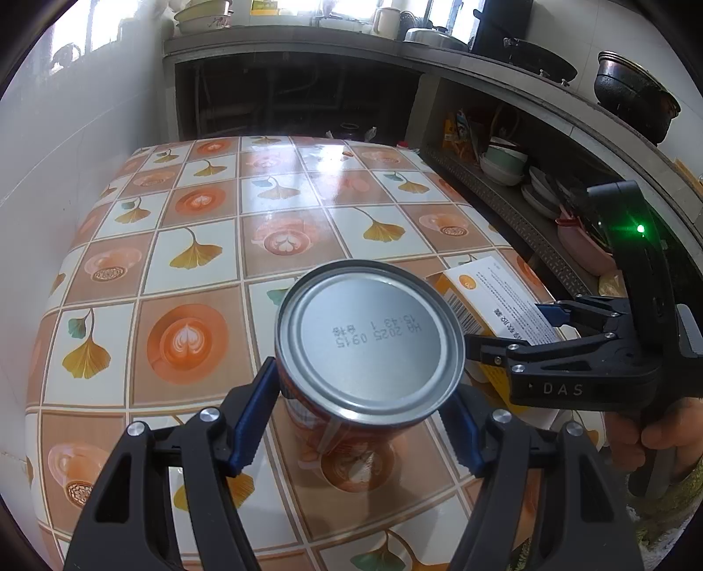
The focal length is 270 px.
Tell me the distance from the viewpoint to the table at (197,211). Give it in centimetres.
About 28.2 cm.
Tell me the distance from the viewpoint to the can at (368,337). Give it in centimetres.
About 8.9 cm.
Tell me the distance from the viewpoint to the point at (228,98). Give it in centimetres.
About 106.2 cm.
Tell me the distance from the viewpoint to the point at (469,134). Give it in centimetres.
About 86.5 cm.
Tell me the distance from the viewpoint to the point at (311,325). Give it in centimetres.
About 8.8 cm.
